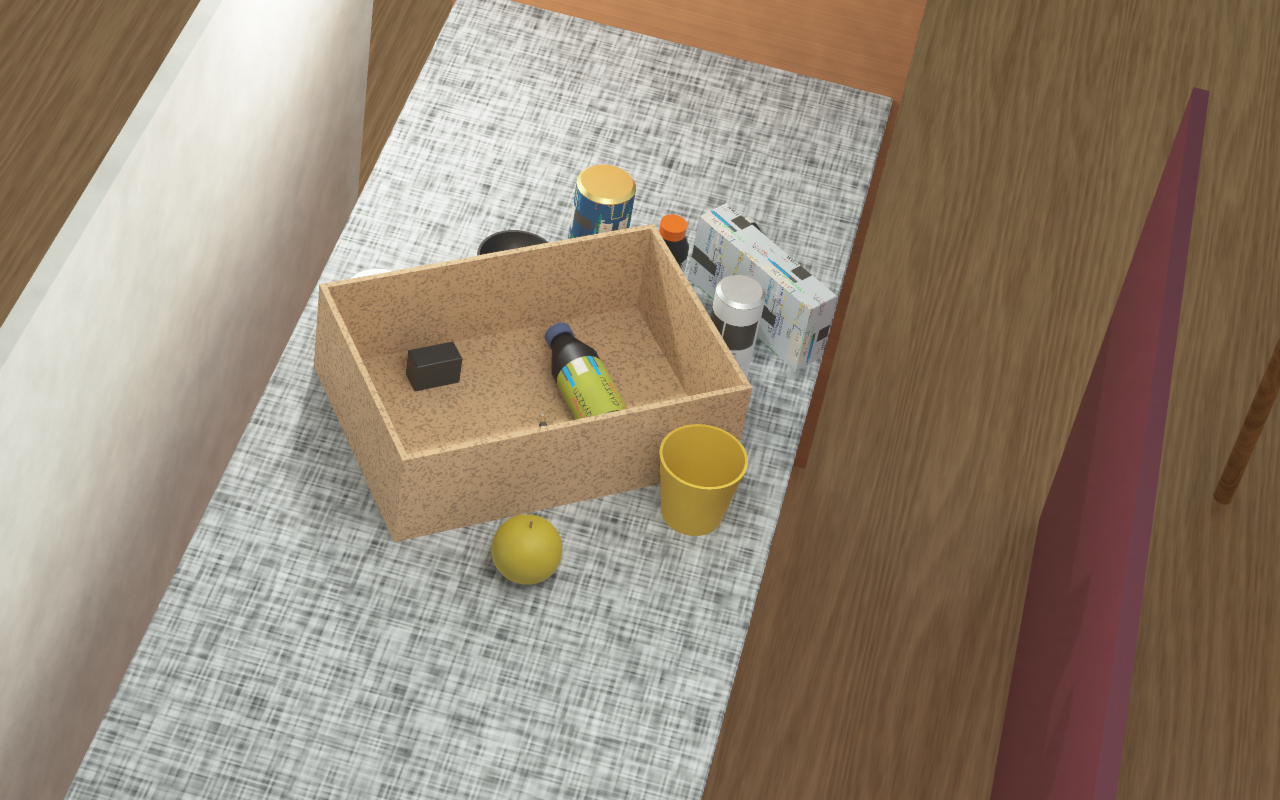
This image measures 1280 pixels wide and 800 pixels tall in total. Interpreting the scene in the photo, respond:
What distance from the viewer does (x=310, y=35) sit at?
3.14m

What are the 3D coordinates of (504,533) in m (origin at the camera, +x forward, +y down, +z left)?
(2.659, 0.132, 0.134)

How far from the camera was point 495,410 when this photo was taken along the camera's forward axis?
9.358 feet

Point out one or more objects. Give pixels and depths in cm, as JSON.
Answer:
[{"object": "box", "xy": [780, 277], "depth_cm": 292.5}, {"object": "block", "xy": [433, 366], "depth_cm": 283.9}]

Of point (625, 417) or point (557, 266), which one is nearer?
point (625, 417)

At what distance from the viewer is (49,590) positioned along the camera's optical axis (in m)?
2.65

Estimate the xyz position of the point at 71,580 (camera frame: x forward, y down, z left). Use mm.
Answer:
(2725, 183, 576)

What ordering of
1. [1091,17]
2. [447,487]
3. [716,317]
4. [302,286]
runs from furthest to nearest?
[1091,17] → [302,286] → [716,317] → [447,487]

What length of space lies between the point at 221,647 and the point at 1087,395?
141.1cm

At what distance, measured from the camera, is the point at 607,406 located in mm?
2803

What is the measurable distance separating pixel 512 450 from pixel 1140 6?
93.65 inches

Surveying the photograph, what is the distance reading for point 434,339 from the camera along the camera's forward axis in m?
2.90

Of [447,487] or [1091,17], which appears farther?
[1091,17]

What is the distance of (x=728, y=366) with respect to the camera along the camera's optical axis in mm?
2790

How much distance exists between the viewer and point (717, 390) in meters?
2.75

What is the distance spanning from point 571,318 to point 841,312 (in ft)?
2.33

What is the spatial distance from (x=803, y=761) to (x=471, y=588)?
2.905 ft

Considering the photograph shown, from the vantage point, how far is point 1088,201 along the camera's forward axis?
14.125 ft
